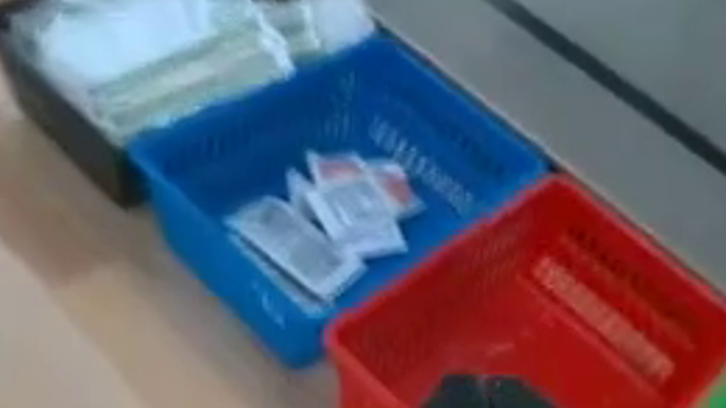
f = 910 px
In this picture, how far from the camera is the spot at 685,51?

229.4 centimetres, roughly.

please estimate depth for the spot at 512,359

40.0 centimetres or so.

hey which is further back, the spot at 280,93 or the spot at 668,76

The spot at 668,76 is farther.

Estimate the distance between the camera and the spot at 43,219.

Around 40.6 centimetres.

